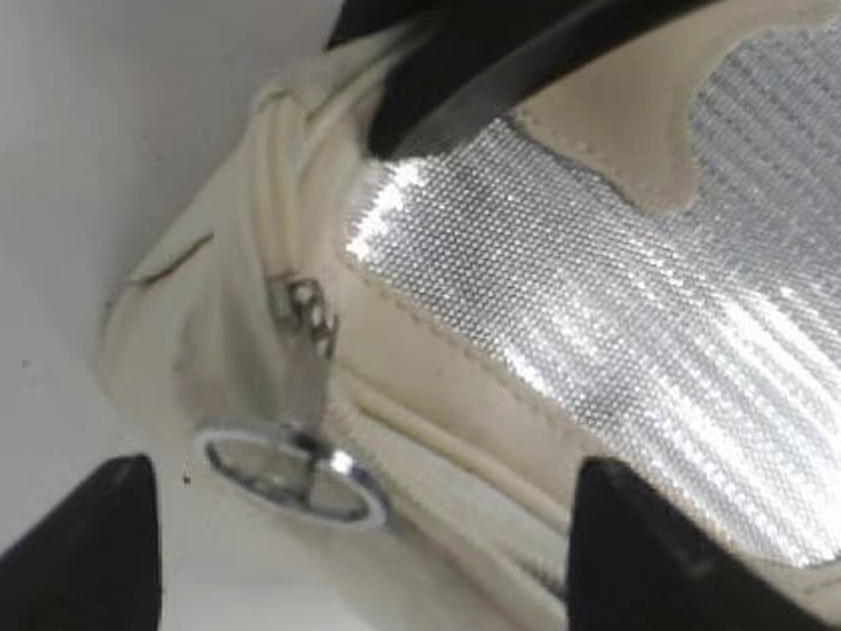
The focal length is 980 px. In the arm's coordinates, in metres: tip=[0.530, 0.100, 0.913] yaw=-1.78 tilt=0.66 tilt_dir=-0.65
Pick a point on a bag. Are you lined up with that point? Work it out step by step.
Bag: pixel (651, 221)
Where the gripper would land if lowered vertically: (176, 517)
Offset right in the image ≈ 0.060 m
Offset up in the image ≈ 0.053 m
Image right, in the arm's axes = (cos(yaw), sin(yaw)) = (cos(-1.78), sin(-1.78)) = (-0.208, -0.978)
Image up, in the arm's axes = (-sin(yaw), cos(yaw)) = (0.978, -0.208)
Move = offset right × image right + offset up × image up = 0.060 × (-0.208, -0.978) + 0.053 × (0.978, -0.208) = (0.039, -0.070) m
Goal = tip + move = (0.530, 0.100) + (0.039, -0.070) = (0.569, 0.030) m
Length of the move = √(0.039² + (-0.070)²) = 0.080 m
Lined up (within 0.02 m)? 0.080 ≥ 0.02, so no
